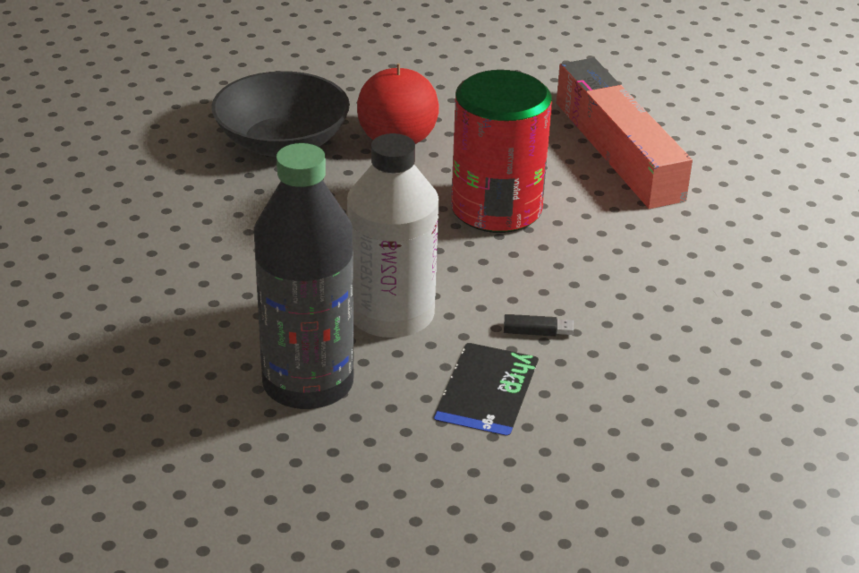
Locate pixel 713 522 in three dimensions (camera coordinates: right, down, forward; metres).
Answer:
(0.179, 0.148, 0.950)

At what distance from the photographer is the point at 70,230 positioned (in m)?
1.19

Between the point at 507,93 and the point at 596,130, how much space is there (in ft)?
0.53

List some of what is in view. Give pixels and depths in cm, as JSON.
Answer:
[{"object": "can", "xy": [500, 149], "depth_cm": 114.6}, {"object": "bowl", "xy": [280, 110], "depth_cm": 132.4}]

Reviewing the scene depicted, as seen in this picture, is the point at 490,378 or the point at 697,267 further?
the point at 697,267

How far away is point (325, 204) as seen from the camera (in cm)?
95.1

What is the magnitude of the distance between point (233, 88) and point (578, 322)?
0.40 meters

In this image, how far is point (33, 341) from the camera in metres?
1.08

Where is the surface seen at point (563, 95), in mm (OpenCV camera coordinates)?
(119, -170, 1342)

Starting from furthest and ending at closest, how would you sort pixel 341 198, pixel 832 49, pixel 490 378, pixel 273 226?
pixel 832 49, pixel 341 198, pixel 490 378, pixel 273 226

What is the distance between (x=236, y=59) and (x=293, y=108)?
120 millimetres

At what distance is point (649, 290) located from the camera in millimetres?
1141

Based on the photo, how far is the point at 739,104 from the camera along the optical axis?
1.37 metres

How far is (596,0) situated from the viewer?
5.010 feet

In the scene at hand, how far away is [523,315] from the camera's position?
43.24 inches

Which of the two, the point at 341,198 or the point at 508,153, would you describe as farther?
the point at 341,198

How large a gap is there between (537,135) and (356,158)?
0.19 meters

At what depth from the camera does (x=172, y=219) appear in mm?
1201
